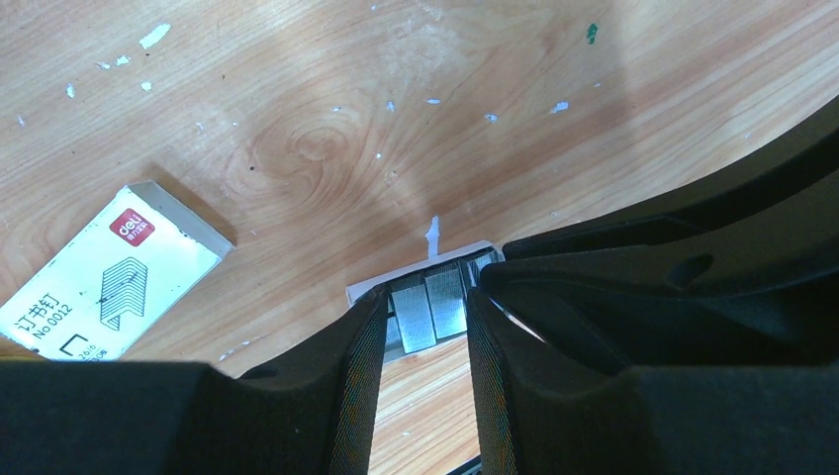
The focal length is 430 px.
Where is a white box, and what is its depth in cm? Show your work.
Location: (143, 251)
Edges: (39, 353), (187, 209)
Size in the image = √((187 − 39)² + (353 − 209)²) = 206 px
True size ≈ 5.6 cm
Depth = focal length × true size / size in the image = 430 × 5.6 / 206 = 11.7 cm
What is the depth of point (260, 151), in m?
0.130
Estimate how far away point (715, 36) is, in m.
0.156
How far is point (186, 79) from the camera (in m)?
0.118
